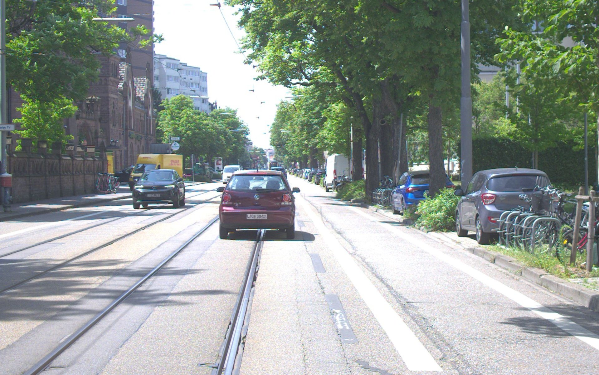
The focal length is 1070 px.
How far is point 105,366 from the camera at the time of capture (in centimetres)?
835

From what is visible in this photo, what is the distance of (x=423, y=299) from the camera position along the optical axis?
12.5 meters

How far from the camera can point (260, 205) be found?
2179cm

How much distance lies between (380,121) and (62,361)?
42.8 meters

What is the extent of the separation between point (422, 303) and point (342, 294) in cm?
119

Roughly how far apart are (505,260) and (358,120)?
43204 mm

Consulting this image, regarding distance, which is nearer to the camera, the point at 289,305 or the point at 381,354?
the point at 381,354

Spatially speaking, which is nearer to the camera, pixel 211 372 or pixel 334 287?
pixel 211 372

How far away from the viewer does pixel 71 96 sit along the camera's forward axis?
172 ft

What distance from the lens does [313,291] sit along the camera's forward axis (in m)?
13.2

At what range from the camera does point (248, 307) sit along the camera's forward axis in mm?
11934

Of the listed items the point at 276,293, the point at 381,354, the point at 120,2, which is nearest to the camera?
the point at 381,354

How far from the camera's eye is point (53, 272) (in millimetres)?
16102

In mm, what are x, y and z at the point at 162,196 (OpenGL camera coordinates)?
(-5263, -494, -41760)

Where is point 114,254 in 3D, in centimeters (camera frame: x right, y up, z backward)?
(-324, -125, -1896)

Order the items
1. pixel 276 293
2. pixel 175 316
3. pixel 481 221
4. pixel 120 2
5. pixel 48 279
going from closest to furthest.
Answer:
pixel 175 316, pixel 276 293, pixel 48 279, pixel 481 221, pixel 120 2

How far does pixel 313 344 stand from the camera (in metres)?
9.43

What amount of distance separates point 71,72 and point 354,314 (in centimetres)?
4157

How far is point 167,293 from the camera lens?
13.2 m

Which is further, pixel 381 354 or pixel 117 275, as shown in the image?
pixel 117 275

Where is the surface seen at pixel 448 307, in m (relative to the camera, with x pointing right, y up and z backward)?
(1.68, -1.36, -11.84)

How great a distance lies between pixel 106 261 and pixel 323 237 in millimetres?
6703

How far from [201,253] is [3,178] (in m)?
25.9
